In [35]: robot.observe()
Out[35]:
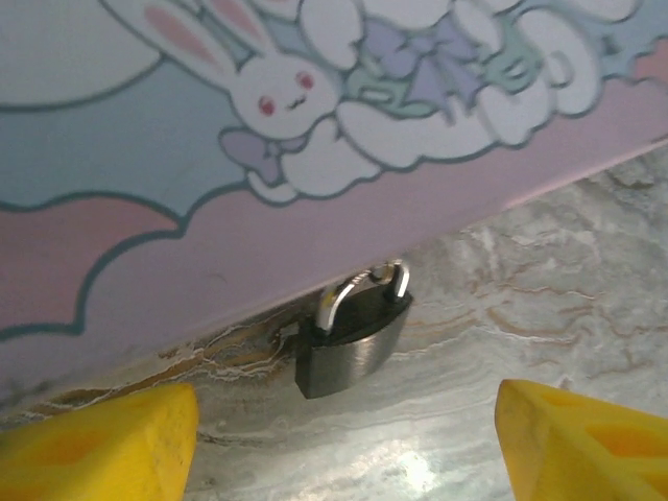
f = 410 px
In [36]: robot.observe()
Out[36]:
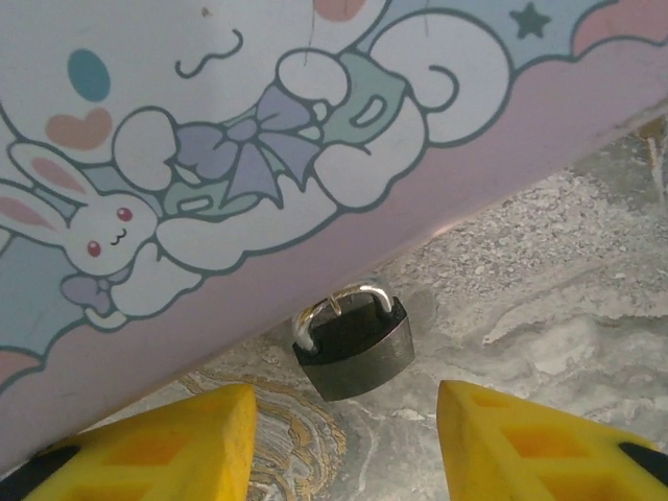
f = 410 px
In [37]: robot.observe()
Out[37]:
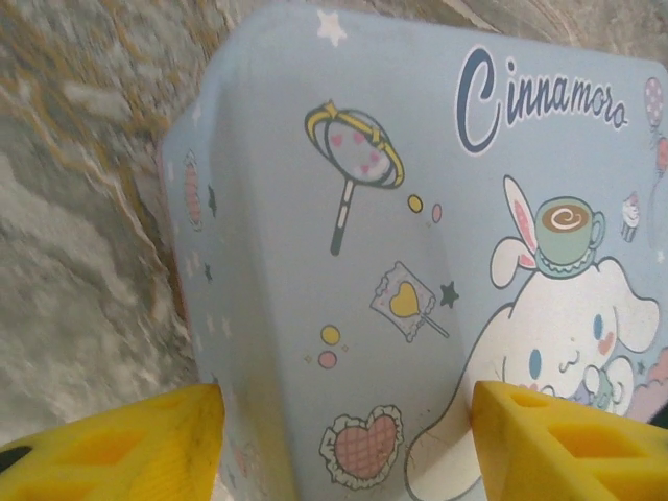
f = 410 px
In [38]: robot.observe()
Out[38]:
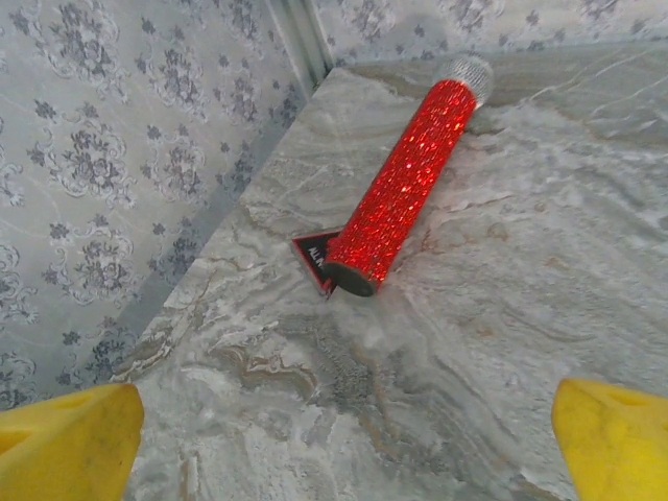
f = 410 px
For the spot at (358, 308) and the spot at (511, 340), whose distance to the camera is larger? The spot at (358, 308).
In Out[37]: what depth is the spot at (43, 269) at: Approximately 4.3 inches.
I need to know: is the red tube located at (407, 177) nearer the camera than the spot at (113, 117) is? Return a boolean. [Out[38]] True
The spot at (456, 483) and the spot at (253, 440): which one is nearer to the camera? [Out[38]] The spot at (456, 483).
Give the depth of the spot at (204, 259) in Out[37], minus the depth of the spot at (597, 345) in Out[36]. -1.4 inches.
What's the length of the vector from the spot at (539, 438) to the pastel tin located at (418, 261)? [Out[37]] Approximately 1.5 inches.
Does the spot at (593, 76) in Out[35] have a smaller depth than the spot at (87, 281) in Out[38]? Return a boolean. True
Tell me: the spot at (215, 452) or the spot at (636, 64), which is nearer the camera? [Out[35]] The spot at (636, 64).
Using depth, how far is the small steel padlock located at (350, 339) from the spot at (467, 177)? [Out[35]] Approximately 2.1 inches.
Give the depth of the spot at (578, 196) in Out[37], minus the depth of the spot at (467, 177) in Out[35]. 2.3 inches.
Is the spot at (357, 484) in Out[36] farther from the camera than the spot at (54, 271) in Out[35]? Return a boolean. True
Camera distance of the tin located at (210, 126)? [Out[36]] Approximately 2.0 inches.
